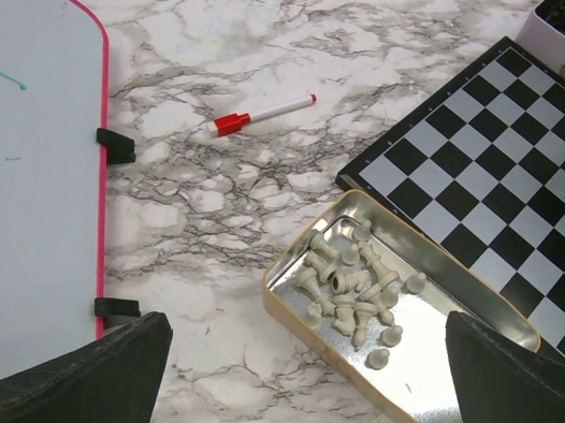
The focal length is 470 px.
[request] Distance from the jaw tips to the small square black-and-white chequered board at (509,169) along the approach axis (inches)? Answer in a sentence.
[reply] The approach depth from the fingertips to the small square black-and-white chequered board at (509,169) is about 10.7 in.
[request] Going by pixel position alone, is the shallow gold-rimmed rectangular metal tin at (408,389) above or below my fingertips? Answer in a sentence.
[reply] The shallow gold-rimmed rectangular metal tin at (408,389) appears below the fingertips in the picture.
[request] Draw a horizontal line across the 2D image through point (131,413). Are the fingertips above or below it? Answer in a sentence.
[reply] The fingertips appear above point (131,413) in the 2D image.
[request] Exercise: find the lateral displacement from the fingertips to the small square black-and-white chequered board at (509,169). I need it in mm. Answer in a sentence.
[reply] Relative to the jaws, the side-to-side position of the small square black-and-white chequered board at (509,169) is 183 mm to the right.
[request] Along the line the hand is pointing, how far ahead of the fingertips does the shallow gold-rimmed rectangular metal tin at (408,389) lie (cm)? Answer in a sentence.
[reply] Only counting the approach direction, the shallow gold-rimmed rectangular metal tin at (408,389) is forward of the fingertip plane by 7.7 cm.
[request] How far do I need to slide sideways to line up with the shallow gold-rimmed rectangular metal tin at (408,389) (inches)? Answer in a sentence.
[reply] The lateral shift required before the jaws line up with the shallow gold-rimmed rectangular metal tin at (408,389) is 2.8 in to the right.
